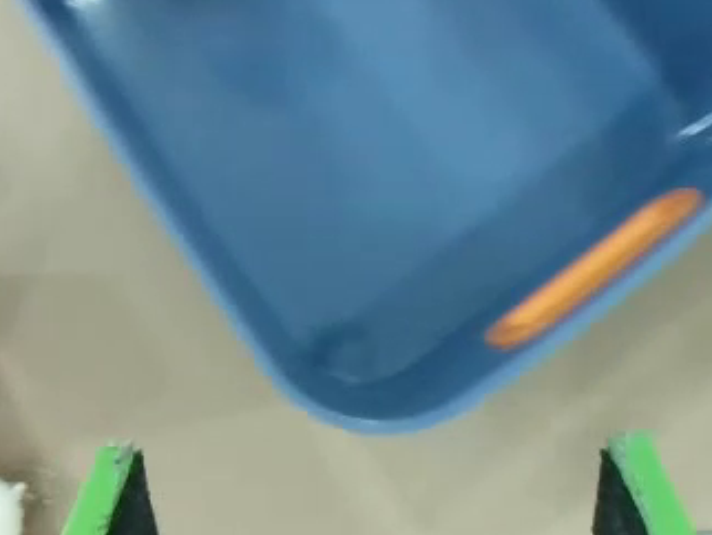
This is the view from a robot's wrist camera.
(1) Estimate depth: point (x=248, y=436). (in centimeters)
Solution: 30.1
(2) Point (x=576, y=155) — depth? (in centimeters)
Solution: 31.3
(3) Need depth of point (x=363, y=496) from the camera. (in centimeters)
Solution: 30.2
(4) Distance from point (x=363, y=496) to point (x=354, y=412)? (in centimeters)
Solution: 9.7
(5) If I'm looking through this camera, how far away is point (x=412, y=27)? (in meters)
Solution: 0.314
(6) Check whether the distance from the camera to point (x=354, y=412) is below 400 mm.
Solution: Yep.
